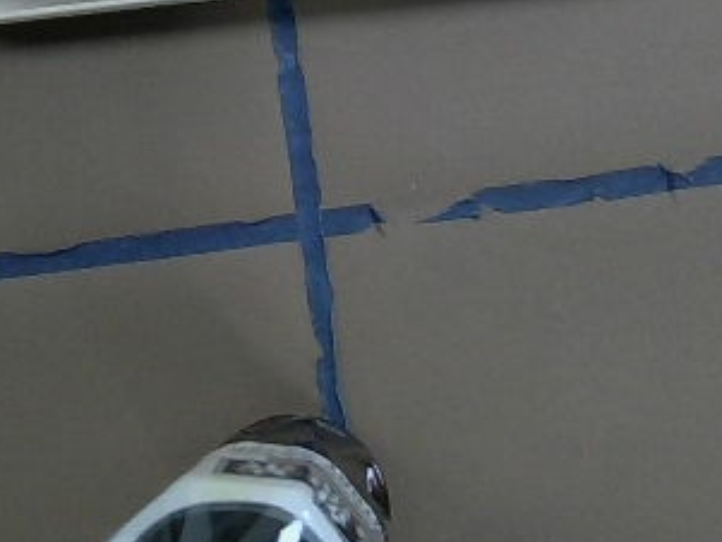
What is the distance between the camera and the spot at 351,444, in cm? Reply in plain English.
Its depth is about 38.1 centimetres.
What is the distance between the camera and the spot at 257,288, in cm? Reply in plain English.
Its depth is about 40.1 centimetres.
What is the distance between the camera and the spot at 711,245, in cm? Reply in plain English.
Its depth is about 39.9 centimetres.
